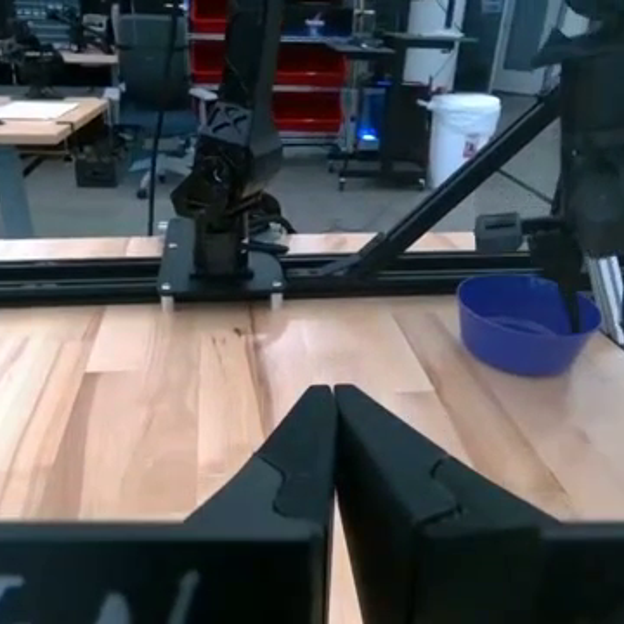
Input: So how far away from us is the round dark blue mini bowl at pixel 517,312 in this picture? Roughly is fine.
Output: 53 centimetres
Input: Does the round dark blue mini bowl at pixel 517,312 surpass 19 centimetres in width? Answer yes or no.
Output: no
